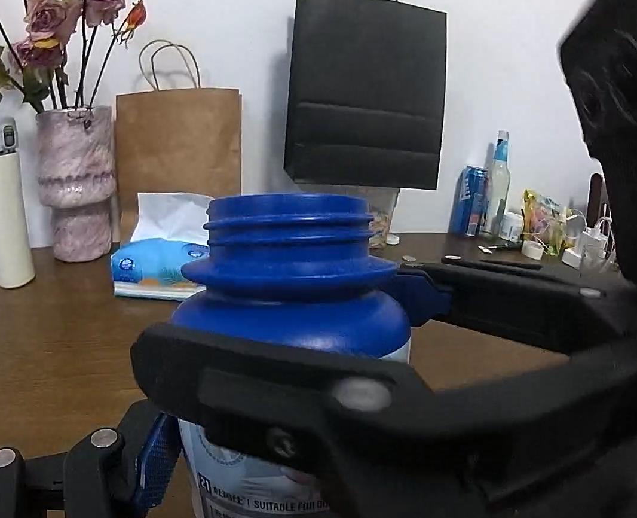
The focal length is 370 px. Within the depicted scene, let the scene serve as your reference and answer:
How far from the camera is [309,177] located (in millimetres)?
557

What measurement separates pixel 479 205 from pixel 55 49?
2.760 ft

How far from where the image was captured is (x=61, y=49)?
317mm

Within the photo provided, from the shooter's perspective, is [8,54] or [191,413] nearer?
[191,413]

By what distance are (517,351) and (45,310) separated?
22.65 inches

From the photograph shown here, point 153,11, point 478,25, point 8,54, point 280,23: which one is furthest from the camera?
point 478,25

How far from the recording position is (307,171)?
0.551 m

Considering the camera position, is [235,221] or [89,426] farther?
[89,426]

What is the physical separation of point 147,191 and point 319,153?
276 mm

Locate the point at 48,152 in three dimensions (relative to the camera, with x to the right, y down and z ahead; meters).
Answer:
(-0.377, -0.156, 0.400)

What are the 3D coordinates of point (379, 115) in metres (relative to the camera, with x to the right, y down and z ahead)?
(0.099, -0.225, 0.542)

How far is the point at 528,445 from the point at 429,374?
1.080ft

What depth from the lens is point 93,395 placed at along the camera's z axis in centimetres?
25.2

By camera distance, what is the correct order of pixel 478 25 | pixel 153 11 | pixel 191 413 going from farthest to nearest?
pixel 478 25 → pixel 153 11 → pixel 191 413

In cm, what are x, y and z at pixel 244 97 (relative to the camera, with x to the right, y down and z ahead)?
(-12.3, -27.8, 58.0)

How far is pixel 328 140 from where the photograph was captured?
0.541 metres

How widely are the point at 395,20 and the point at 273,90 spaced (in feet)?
0.799

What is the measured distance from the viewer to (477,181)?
763 millimetres

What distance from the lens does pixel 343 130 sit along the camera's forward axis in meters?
0.539

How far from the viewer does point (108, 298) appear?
1.308ft

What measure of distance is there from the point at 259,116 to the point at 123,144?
9.26 inches

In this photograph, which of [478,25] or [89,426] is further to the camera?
[478,25]

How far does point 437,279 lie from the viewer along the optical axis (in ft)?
0.382
